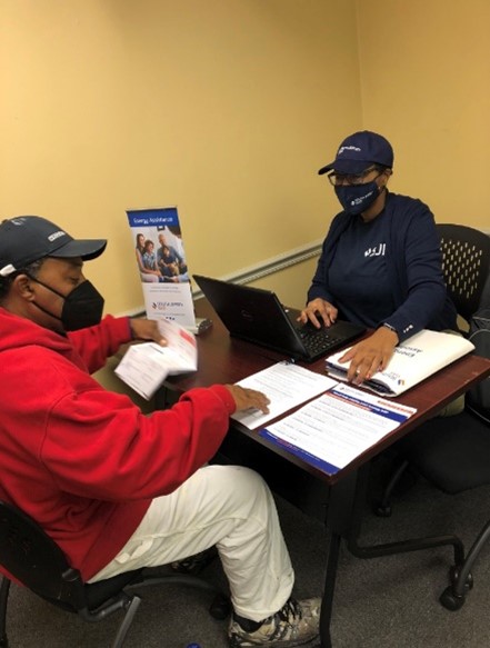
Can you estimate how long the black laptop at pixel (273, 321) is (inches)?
approx. 16.1 in
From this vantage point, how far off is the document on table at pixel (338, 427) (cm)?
approx. 132.3 cm
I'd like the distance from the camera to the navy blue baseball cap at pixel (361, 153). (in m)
approx. 1.723 m
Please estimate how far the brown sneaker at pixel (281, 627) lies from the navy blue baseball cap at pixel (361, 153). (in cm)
approx. 119.0 cm
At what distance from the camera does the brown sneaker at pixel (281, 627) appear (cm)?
approx. 153.2 cm
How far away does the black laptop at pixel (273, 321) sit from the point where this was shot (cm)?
approx. 156.4 cm
